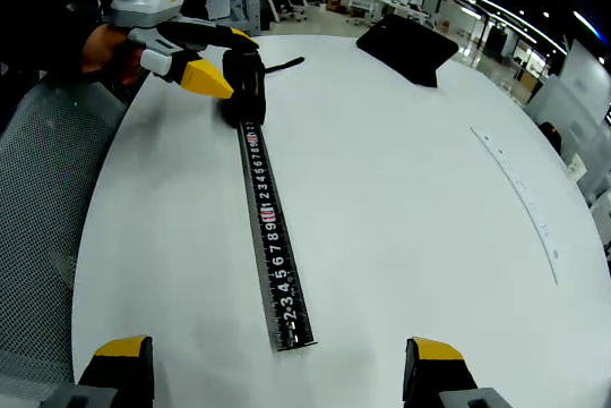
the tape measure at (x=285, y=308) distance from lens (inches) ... 6.1
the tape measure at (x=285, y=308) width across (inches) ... 1.0
